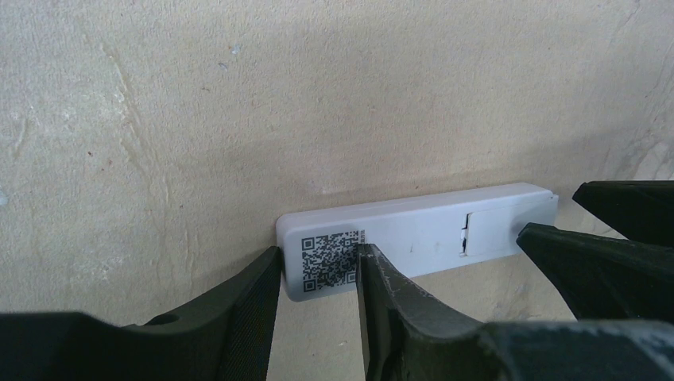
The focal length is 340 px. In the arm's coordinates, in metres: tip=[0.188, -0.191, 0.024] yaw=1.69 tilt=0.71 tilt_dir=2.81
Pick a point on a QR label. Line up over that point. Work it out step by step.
QR label: pixel (330, 258)
Where the gripper would land: (323, 249)
Error right in the image: about 0.001 m
Error up in the image: about -0.003 m
Image right, in the arm's axes = (cos(yaw), sin(yaw)) = (cos(1.69), sin(1.69)) = (-0.119, 0.993)
Image up, in the arm's axes = (-sin(yaw), cos(yaw)) = (-0.993, -0.119)
Move = error right * image right + error up * image up = 0.001 * (-0.119, 0.993) + (-0.003) * (-0.993, -0.119) = (0.003, 0.001) m
New position = tip + move = (0.188, -0.191) + (0.003, 0.001) = (0.191, -0.190) m
Length of the move = sqrt(0.003^2 + 0.001^2) = 0.003 m
Lined up to begin with (within 0.02 m)? 0.003 < 0.02, so yes
